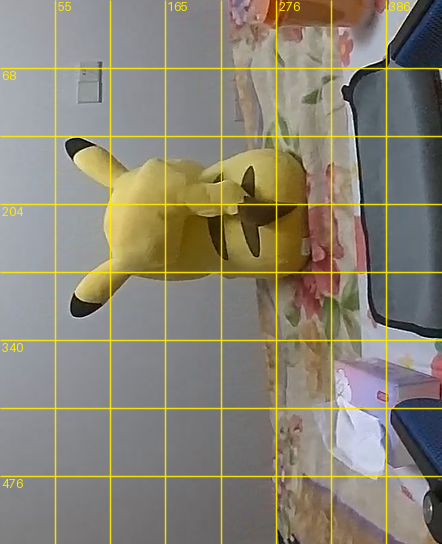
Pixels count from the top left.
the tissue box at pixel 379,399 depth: 489 mm
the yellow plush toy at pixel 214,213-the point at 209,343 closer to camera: the yellow plush toy at pixel 214,213
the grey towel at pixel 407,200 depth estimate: 487 mm
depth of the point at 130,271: 854 mm
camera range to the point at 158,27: 1857 mm
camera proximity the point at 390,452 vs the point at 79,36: the point at 390,452
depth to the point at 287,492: 998 mm
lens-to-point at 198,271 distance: 934 mm
